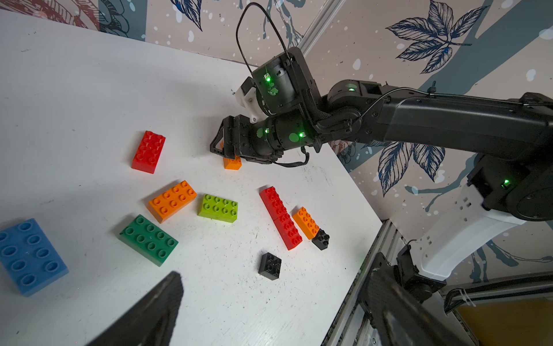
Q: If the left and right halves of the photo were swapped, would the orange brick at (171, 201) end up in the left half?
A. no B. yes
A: A
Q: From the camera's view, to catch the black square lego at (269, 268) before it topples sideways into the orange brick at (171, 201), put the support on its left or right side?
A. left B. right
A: A
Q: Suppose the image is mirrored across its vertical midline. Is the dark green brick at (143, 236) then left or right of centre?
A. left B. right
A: B
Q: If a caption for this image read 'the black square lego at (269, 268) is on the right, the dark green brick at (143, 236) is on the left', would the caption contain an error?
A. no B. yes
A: A
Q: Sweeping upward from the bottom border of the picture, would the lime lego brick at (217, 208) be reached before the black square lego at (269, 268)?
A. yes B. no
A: B
